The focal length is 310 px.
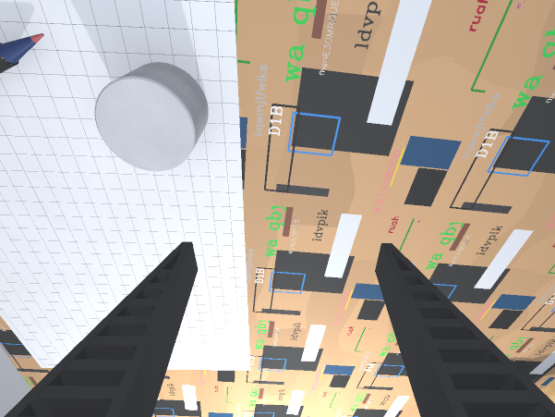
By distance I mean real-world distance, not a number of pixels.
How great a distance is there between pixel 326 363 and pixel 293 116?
341mm

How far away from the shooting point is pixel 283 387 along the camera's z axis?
45.4 centimetres

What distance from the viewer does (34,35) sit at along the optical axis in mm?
191

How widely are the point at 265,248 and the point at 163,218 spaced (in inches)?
3.81

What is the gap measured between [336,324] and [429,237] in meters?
0.153

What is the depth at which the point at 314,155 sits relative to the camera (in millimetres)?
242

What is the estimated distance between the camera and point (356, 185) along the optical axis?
257 mm

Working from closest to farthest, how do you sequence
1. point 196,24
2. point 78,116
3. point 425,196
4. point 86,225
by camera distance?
point 196,24
point 78,116
point 425,196
point 86,225

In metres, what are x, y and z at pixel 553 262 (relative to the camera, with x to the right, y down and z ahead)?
(0.278, 0.054, 0.305)

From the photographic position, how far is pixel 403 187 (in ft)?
0.845

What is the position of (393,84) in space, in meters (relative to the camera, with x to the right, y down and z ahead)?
(0.080, -0.085, 0.212)

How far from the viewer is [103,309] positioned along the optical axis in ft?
1.153

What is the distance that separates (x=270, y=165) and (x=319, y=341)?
9.89 inches

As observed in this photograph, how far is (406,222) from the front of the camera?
0.914 feet

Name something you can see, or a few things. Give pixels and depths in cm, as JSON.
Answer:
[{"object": "cylinder", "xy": [152, 116], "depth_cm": 18.1}]

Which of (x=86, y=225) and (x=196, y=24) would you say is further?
(x=86, y=225)

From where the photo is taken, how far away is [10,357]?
1.343 ft

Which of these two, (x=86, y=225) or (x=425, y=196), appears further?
(x=86, y=225)
